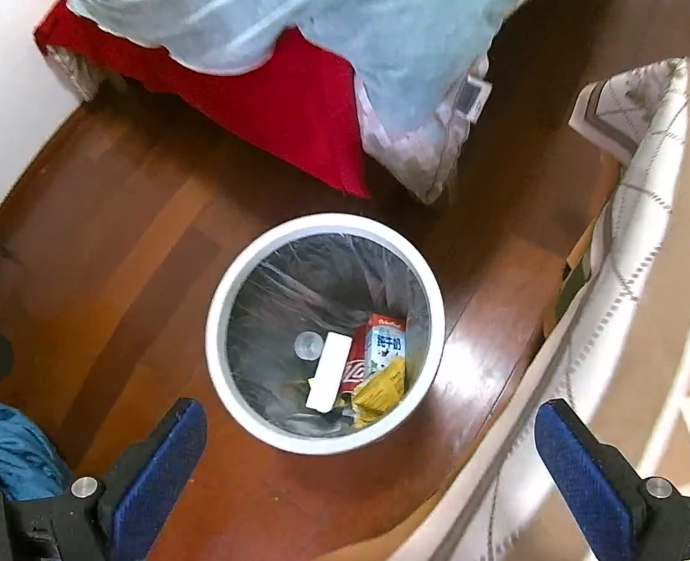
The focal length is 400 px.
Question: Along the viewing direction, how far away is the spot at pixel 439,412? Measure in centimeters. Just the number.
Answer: 59.1

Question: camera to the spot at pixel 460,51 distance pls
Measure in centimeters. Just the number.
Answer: 30.3

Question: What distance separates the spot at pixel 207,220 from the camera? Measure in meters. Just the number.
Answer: 0.866

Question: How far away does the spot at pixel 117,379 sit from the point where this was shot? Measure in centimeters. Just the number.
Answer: 74.9

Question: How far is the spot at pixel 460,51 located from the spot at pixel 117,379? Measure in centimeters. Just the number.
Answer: 85.5

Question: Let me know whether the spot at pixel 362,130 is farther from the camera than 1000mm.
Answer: nope

